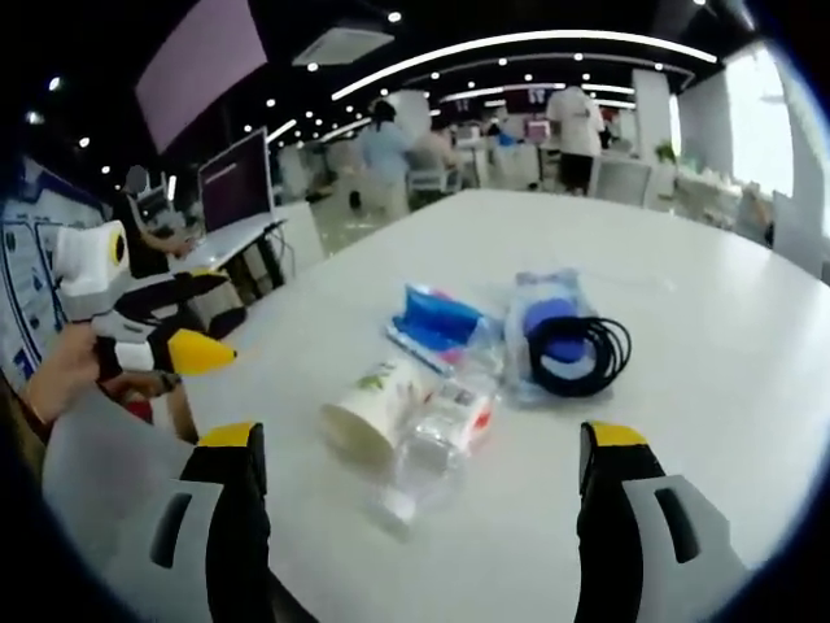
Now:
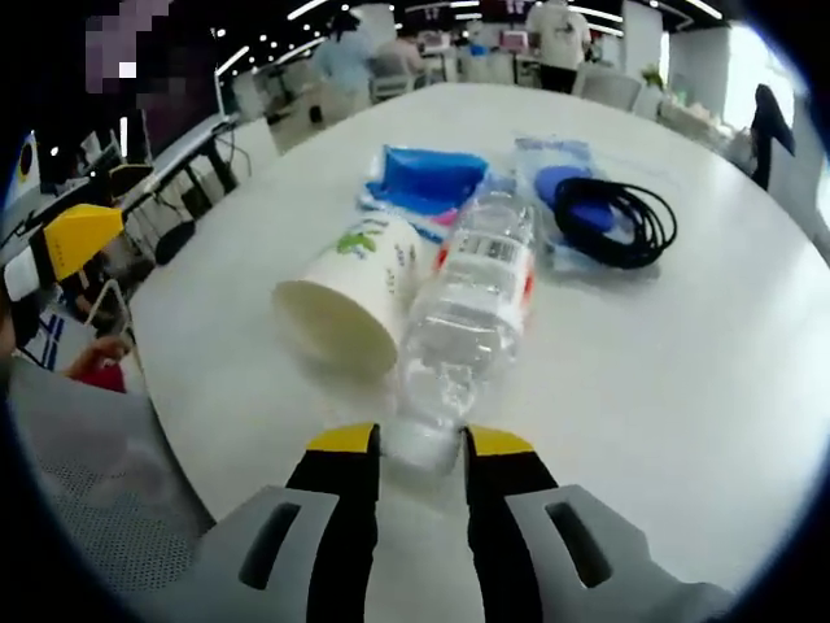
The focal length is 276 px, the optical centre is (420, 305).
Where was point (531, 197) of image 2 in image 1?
[515, 336]
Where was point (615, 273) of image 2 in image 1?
[570, 400]
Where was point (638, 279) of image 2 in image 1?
[592, 401]
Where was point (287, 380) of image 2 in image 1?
[321, 459]
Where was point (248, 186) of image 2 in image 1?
[294, 286]
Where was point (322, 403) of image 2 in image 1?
[344, 476]
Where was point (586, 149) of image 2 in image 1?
[577, 278]
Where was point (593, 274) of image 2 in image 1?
[551, 401]
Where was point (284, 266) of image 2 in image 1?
[324, 376]
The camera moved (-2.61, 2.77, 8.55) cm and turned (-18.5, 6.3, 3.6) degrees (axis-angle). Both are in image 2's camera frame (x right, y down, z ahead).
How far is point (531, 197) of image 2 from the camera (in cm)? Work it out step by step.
In image 1: (515, 336)
Lens distortion: too large to triangulate
Depth by eye ≈ 22.0 cm
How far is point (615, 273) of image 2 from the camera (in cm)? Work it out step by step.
In image 1: (570, 400)
Lens distortion: too large to triangulate
Depth by eye ≈ 17.1 cm
